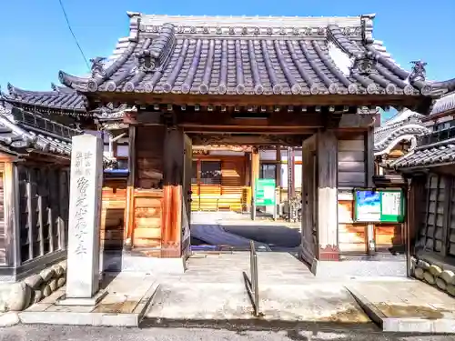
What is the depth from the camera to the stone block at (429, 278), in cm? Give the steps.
Edges: (423, 274), (435, 282)
Physical size parallel to the image plane ~ 28.9 cm
Apparent size = sqrt((435 - 423)**2 + (282 - 274)**2) = 14 px
Focal length ~ 360 px
Distance = focal length * physical size / apparent size = 360 * 28.9 / 14 = 743.1 cm
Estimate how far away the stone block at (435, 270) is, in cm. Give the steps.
Edges: (428, 267), (441, 273)
Physical size parallel to the image plane ~ 27.4 cm
Apparent size = sqrt((441 - 428)**2 + (273 - 267)**2) = 14 px
Distance = focal length * physical size / apparent size = 360 * 27.4 / 14 = 704.6 cm
